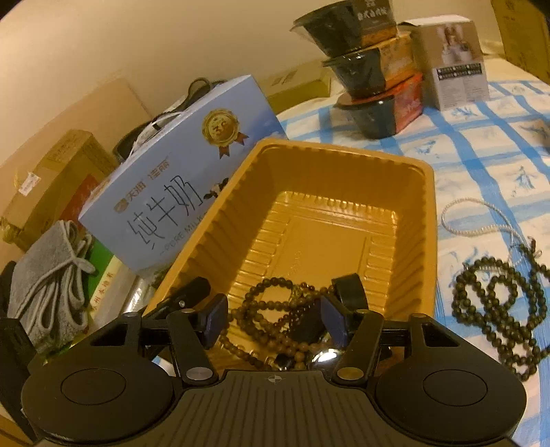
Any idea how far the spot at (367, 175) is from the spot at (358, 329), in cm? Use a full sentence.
The actual distance between the spot at (367, 175) and the spot at (358, 329) is close to 24.0 cm.
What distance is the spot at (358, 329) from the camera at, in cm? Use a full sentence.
The spot at (358, 329) has a depth from the camera of 7.8 cm.
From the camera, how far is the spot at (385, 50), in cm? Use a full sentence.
Seen from the camera, the spot at (385, 50) lies at a depth of 30.3 cm.
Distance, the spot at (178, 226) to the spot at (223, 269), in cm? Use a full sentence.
The spot at (178, 226) and the spot at (223, 269) sit about 9.4 cm from each other.
